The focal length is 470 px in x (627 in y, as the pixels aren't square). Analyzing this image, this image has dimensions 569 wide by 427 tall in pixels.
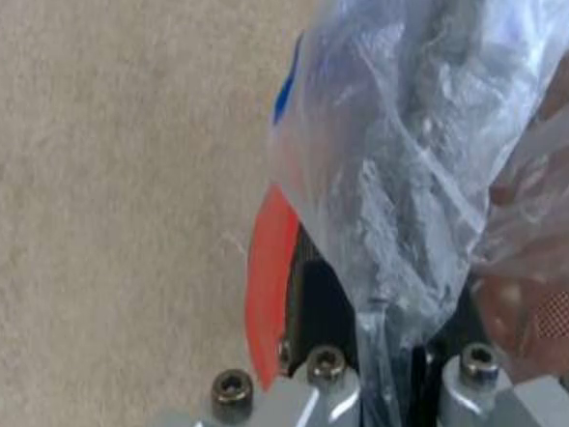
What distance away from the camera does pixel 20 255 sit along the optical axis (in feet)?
1.294

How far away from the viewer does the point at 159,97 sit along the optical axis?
16.43 inches

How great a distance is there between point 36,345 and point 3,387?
1.33 inches

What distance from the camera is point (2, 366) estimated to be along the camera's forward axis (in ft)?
1.272

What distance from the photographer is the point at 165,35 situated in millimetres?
421

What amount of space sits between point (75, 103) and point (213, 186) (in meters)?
0.120

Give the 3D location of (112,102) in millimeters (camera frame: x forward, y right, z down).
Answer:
(411, -141, -68)

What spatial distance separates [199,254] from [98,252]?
0.081 meters

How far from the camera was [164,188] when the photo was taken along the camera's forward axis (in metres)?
0.414

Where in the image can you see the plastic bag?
[484, 98]

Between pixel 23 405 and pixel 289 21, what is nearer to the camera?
pixel 23 405

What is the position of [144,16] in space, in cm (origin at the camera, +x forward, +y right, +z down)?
(41.9, -11.7, -12.4)

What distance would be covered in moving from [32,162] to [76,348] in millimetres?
117

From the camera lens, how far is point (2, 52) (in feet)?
1.311

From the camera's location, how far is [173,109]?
41.8 centimetres

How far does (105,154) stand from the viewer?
40.8 centimetres
